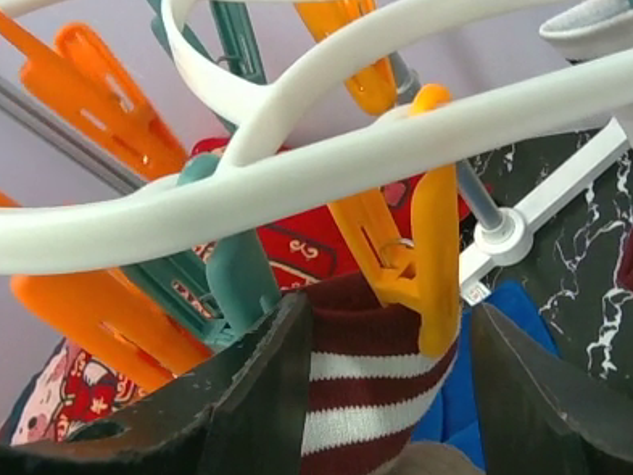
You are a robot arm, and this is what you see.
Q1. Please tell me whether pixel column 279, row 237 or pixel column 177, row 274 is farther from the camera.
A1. pixel column 279, row 237

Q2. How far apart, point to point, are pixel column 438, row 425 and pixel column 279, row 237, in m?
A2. 0.247 metres

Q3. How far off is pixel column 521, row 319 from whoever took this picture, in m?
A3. 0.601 metres

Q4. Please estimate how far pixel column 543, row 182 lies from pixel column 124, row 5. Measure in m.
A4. 0.494 metres

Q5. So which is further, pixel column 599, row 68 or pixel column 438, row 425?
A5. pixel column 438, row 425

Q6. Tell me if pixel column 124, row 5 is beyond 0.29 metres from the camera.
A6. yes

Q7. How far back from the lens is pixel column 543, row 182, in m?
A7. 0.650 metres

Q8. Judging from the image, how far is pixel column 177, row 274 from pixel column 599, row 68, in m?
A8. 0.096 metres

